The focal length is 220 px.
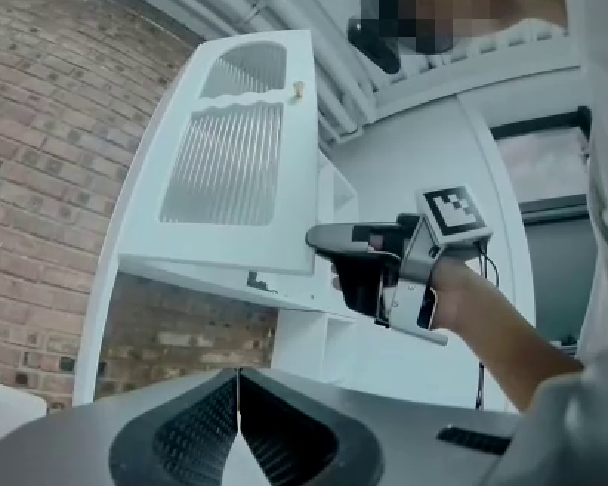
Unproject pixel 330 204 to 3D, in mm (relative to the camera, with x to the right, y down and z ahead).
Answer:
(114, -161, 966)

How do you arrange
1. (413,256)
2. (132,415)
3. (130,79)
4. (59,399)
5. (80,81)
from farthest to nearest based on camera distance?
(130,79) > (80,81) > (59,399) > (413,256) > (132,415)

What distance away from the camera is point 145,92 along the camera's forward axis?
614mm

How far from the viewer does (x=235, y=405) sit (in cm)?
8.9

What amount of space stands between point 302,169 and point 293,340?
711 mm

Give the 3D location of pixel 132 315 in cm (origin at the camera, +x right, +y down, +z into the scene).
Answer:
(-48.6, 21.1, 49.5)

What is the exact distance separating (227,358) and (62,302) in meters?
0.62

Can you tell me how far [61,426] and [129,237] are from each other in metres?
0.33

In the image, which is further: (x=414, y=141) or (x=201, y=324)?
(x=414, y=141)

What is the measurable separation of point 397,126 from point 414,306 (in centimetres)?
186.3

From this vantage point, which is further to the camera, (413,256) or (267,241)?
(267,241)

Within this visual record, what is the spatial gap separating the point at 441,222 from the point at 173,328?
73.2 cm

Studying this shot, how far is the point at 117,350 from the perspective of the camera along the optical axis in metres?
0.44

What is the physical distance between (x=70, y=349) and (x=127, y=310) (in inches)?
7.81

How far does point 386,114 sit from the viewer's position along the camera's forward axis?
5.615 ft

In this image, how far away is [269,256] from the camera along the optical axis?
27.4 centimetres

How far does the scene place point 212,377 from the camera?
0.278ft

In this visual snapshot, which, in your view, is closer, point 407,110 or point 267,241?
point 267,241

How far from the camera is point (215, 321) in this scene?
0.74m

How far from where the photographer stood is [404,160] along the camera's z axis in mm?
1545

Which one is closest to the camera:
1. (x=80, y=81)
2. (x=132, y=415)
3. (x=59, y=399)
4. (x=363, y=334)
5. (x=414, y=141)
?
(x=132, y=415)

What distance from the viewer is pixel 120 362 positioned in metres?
0.44

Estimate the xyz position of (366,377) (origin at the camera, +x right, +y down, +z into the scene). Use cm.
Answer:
(37.2, 71.6, 112.9)
